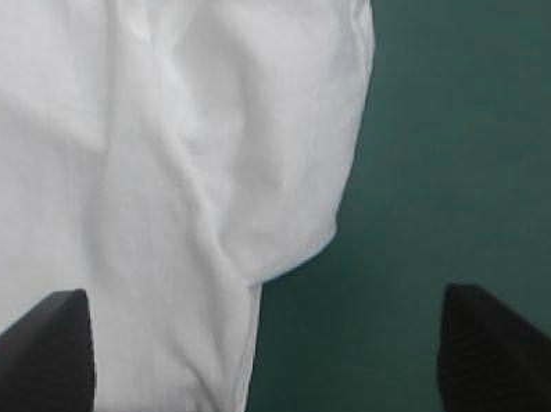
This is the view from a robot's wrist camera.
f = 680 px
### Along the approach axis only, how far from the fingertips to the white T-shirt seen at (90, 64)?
0.179 metres

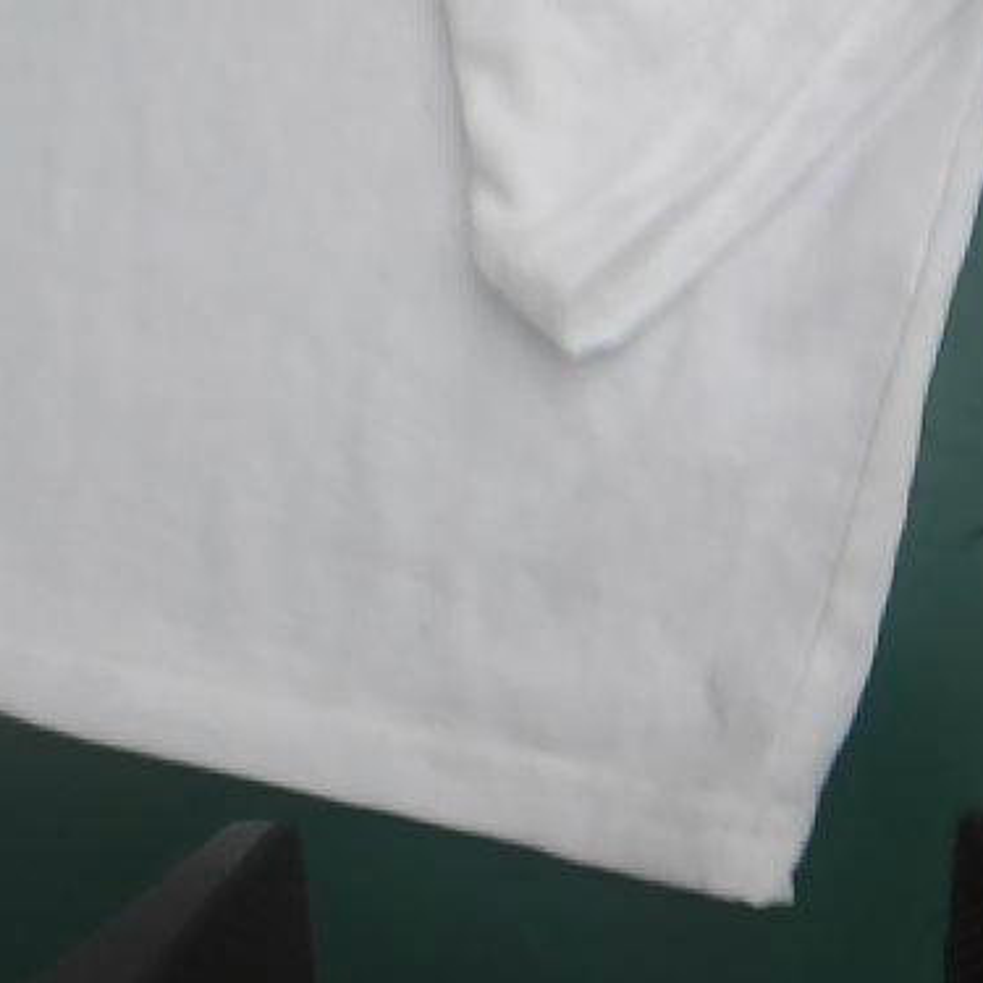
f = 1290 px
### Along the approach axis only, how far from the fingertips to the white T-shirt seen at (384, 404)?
0.176 metres

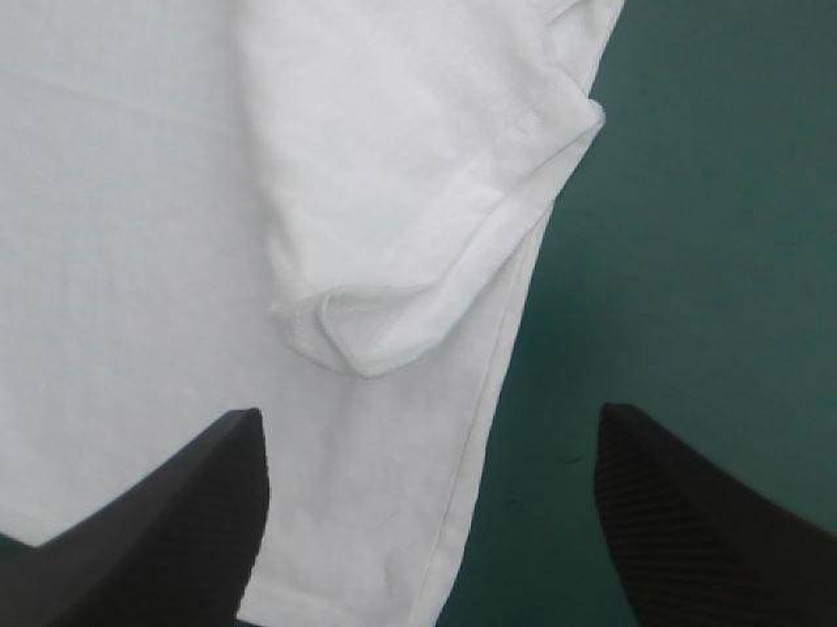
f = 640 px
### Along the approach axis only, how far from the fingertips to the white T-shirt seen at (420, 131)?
0.168 metres

